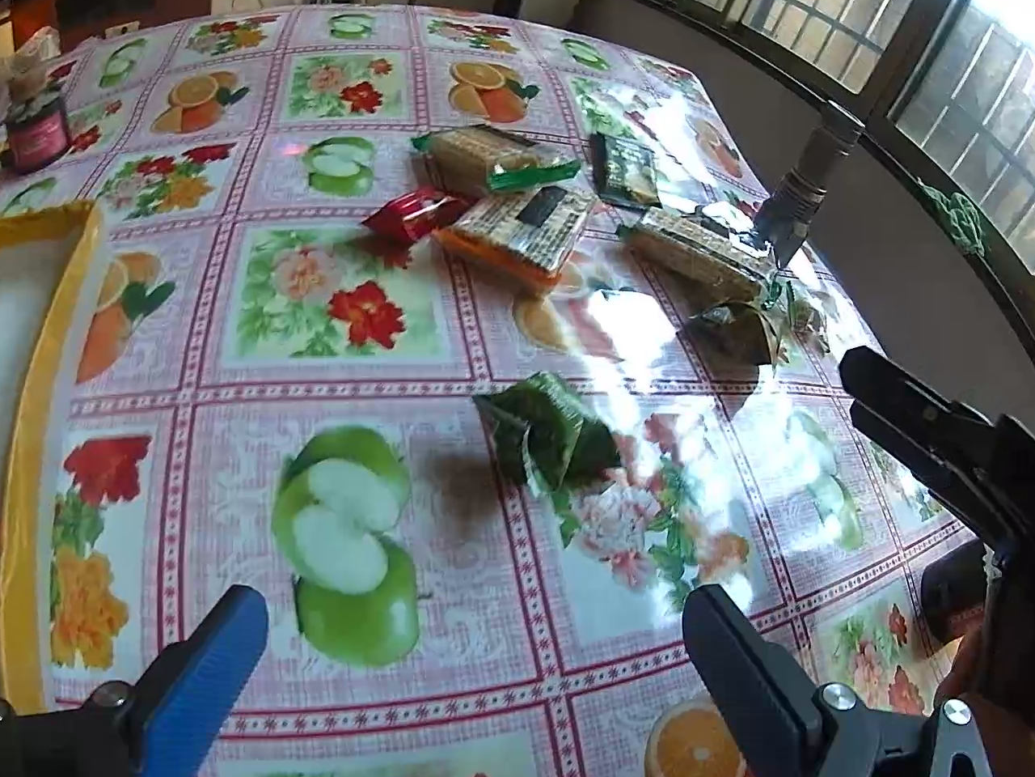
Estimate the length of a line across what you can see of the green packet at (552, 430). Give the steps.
Real size ≈ 3.8 cm
Edges: (495, 453), (595, 414)
Apparent size = √((595 − 495)² + (453 − 414)²) = 107 px
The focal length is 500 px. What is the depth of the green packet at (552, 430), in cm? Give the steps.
Depth = focal length × real size / apparent size = 500 × 3.8 / 107 = 17.8 cm
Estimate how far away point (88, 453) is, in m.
0.152
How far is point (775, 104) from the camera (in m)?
0.894
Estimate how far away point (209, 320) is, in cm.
19.4
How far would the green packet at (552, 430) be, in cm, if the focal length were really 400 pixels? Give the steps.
Depth = focal length × real size / apparent size = 400 × 3.8 / 107 = 14.2 cm
